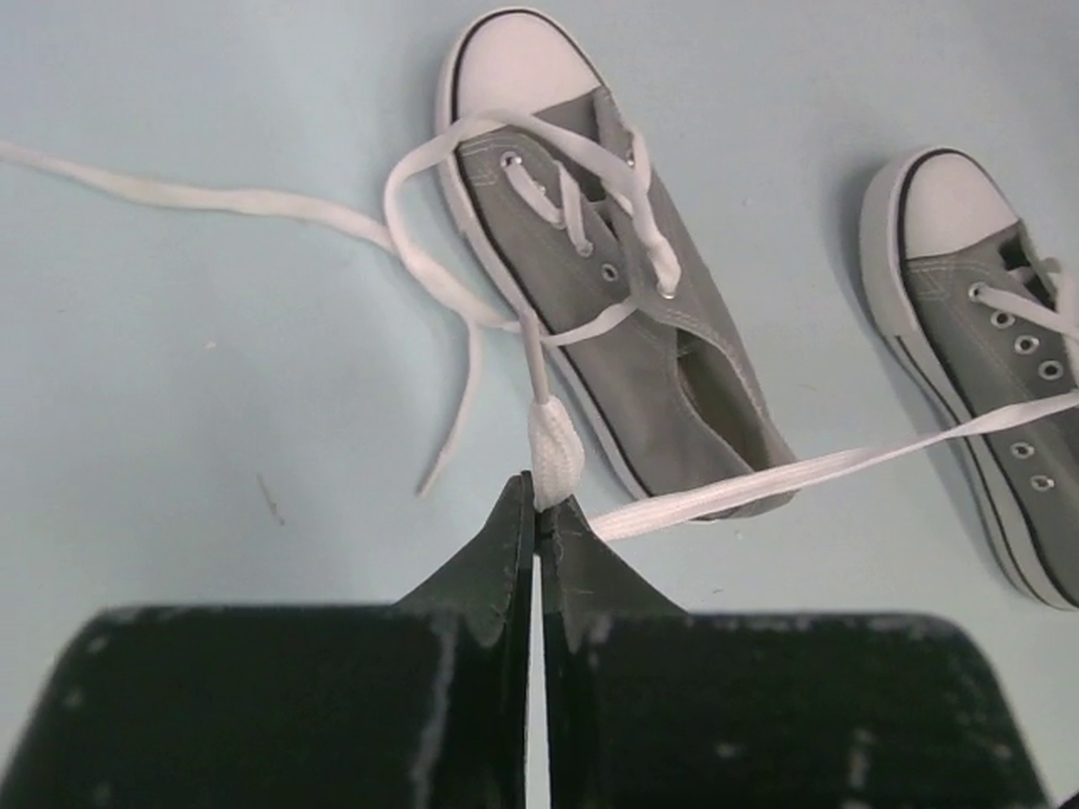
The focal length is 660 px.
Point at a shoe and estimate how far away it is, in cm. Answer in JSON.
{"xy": [668, 395], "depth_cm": 28.8}
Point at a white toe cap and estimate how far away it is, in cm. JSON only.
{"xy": [956, 209], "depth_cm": 31.6}
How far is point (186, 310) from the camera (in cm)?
29.6
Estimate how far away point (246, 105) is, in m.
0.31
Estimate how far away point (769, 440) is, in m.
0.26
